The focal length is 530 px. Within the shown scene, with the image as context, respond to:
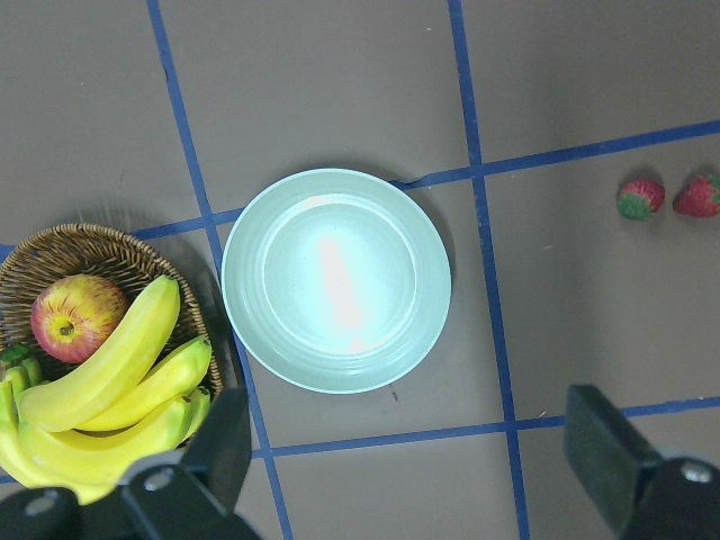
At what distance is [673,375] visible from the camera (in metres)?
0.460

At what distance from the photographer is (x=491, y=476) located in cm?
50.2

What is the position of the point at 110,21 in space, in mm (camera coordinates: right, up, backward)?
(-212, 203, -431)

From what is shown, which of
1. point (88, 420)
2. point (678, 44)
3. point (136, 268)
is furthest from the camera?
point (136, 268)

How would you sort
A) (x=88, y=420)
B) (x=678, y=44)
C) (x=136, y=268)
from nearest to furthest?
(x=678, y=44), (x=88, y=420), (x=136, y=268)

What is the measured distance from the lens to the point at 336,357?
47.5 centimetres

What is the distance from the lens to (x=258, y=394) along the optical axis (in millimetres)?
505

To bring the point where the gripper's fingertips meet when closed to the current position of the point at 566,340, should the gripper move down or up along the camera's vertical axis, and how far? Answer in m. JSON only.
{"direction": "down", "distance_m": 0.025}

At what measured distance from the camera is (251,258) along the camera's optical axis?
457 millimetres

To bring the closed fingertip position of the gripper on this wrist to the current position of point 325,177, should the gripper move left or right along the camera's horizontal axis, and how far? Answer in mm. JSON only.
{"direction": "left", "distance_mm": 47}

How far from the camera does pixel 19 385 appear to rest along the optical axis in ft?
1.507

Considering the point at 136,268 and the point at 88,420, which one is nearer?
the point at 88,420

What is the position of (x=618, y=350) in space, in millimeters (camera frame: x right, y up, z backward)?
(218, -72, -459)

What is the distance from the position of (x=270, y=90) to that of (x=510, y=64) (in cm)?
19.3

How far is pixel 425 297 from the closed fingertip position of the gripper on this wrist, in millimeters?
292

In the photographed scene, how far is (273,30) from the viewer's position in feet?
1.381

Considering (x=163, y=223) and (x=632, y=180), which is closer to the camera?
(x=632, y=180)

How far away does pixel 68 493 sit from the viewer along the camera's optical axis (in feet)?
0.316

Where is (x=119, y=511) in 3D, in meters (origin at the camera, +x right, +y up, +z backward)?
(-0.045, -0.044, -0.094)

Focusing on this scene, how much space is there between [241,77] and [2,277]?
0.276 meters

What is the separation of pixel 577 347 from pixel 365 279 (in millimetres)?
196

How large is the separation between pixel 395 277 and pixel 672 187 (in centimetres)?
23.4

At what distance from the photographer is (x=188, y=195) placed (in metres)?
0.462

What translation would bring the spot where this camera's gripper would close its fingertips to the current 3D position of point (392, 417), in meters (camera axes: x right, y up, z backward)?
(0.010, -0.103, -0.338)

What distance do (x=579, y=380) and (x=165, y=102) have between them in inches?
17.05

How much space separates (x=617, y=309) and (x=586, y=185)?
11.2 cm
